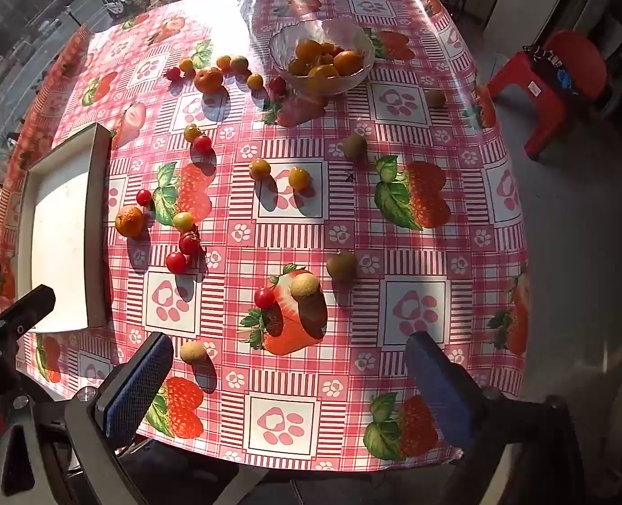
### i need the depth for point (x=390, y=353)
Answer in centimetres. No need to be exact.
25

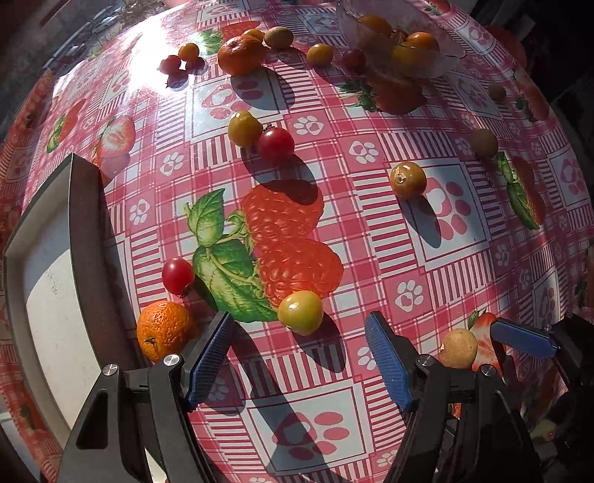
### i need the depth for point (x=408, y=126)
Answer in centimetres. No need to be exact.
14

